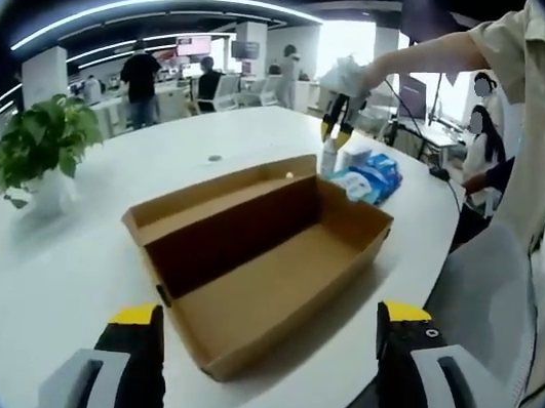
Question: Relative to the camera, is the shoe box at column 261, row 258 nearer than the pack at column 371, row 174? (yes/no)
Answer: yes

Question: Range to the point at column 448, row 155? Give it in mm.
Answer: about 1464 millimetres

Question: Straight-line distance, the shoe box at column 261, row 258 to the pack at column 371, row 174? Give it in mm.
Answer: about 346 millimetres

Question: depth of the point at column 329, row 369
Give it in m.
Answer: about 0.187 metres

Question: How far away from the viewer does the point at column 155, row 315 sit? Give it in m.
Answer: about 0.088 metres

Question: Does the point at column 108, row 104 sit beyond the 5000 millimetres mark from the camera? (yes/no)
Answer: no

